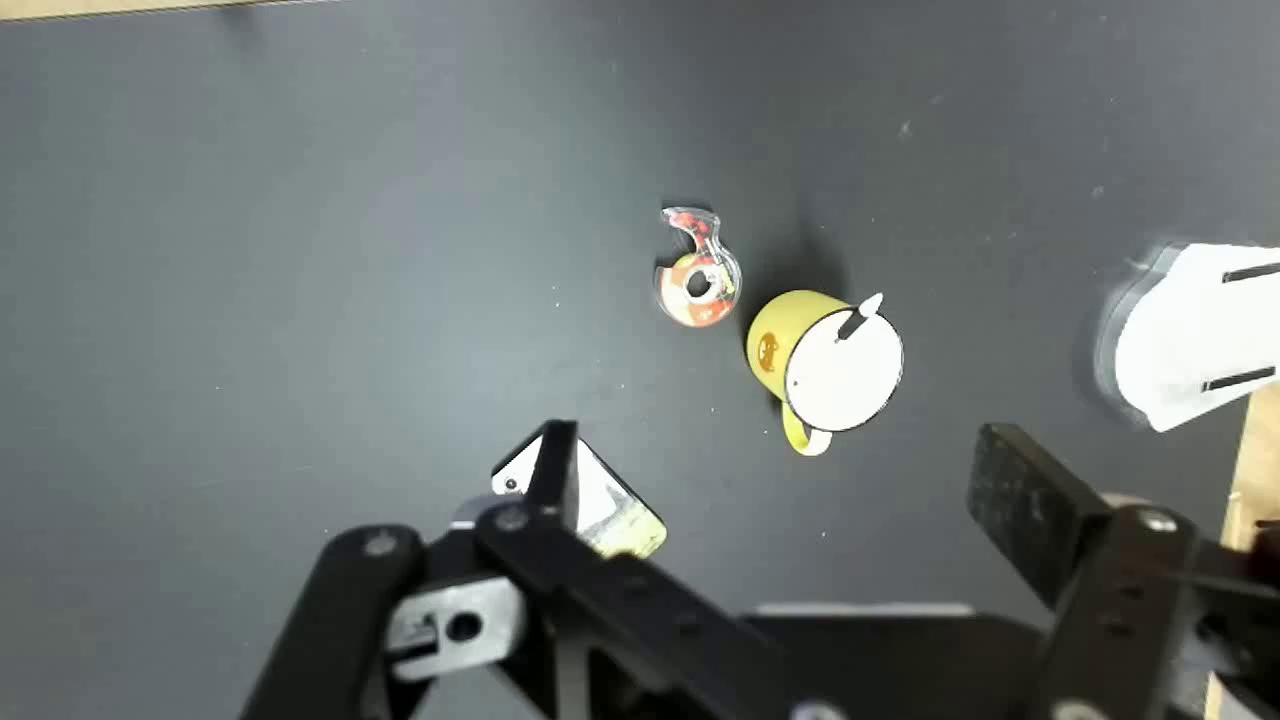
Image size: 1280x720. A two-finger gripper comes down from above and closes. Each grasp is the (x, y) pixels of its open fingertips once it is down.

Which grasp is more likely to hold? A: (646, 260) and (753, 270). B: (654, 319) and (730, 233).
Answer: B

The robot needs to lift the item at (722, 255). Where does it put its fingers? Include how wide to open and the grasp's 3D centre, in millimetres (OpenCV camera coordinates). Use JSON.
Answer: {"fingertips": [[645, 289], [742, 249]], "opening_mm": 83, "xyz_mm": [39, -73, 565]}

